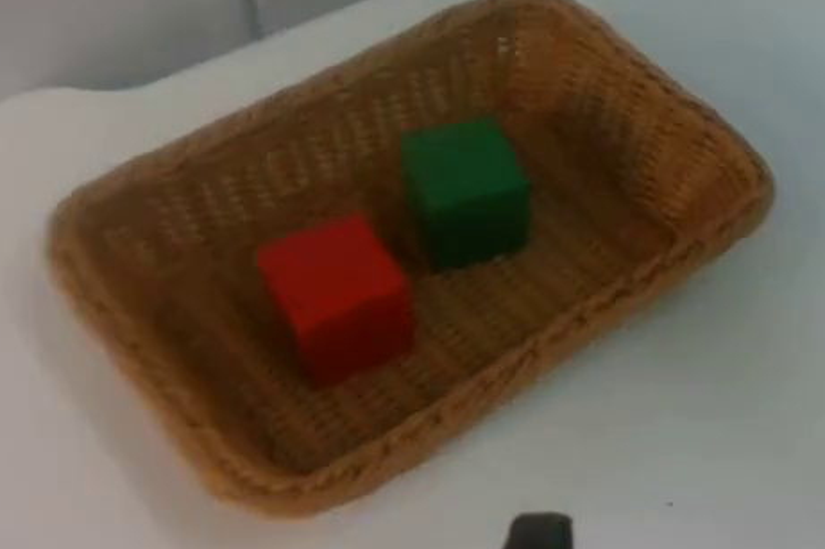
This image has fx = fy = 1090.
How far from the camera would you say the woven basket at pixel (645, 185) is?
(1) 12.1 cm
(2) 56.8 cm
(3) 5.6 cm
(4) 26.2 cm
(2)
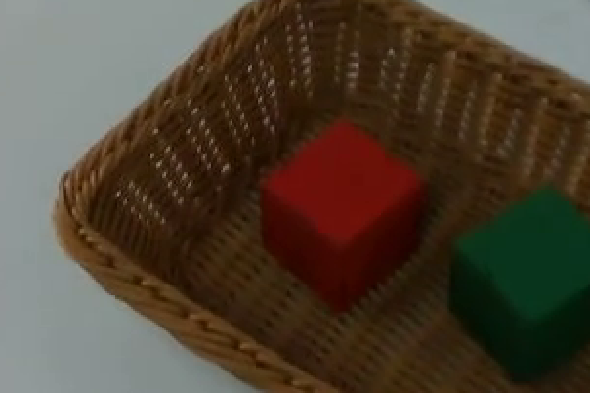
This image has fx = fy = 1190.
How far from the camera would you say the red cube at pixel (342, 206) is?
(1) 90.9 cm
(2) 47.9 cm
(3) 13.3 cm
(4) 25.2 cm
(2)
